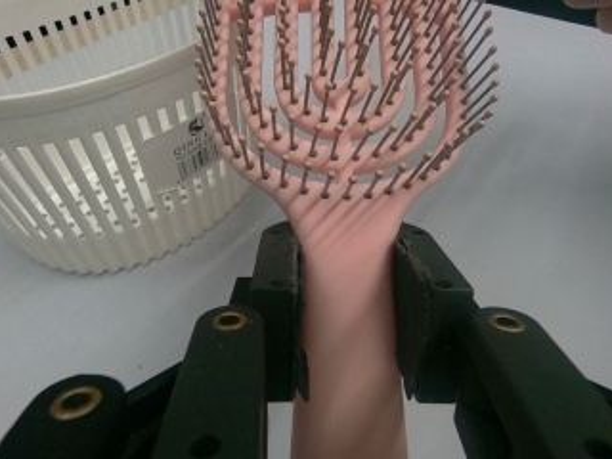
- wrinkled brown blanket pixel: No wrinkled brown blanket visible.
